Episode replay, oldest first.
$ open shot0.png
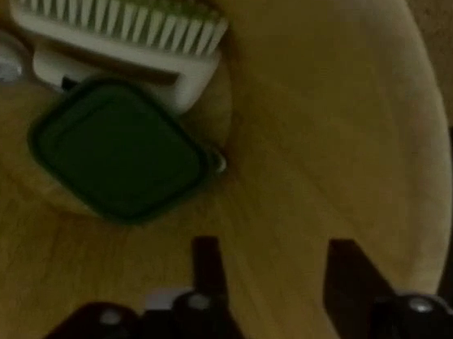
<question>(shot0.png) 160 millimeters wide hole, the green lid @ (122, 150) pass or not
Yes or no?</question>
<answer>Yes.</answer>
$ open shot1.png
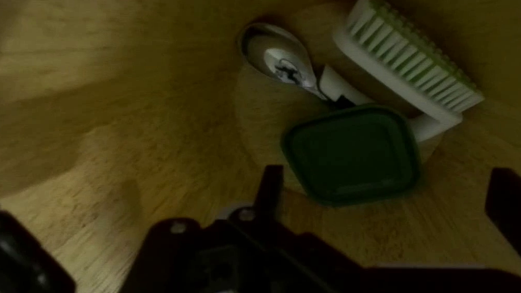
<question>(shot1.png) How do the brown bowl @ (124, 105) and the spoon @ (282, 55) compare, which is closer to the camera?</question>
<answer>brown bowl</answer>
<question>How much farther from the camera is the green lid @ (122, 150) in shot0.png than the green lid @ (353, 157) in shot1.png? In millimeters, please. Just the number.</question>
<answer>64</answer>
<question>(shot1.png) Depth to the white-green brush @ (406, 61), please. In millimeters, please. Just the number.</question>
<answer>225</answer>
